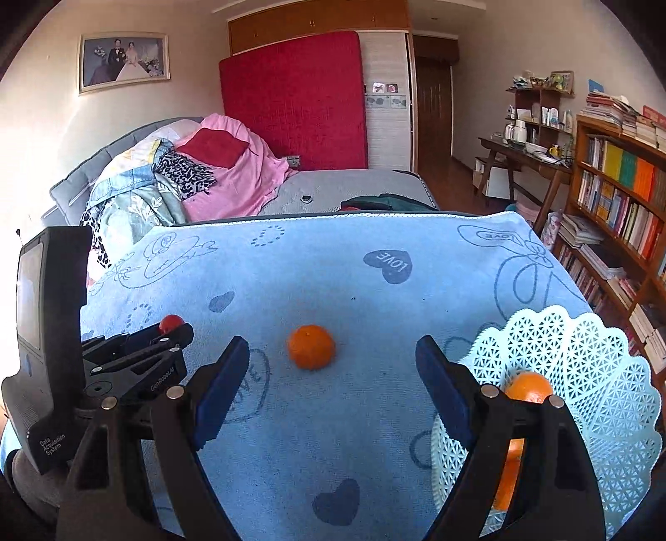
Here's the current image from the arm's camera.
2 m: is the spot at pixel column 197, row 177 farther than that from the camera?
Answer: No.
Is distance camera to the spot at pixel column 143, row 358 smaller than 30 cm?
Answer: Yes.
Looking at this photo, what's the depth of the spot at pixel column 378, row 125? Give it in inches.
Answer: 108 in.
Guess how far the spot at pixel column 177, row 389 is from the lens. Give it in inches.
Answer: 3 in.
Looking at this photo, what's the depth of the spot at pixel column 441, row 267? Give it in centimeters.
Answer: 31 cm.
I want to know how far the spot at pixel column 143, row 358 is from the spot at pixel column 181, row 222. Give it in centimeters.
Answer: 96 cm.
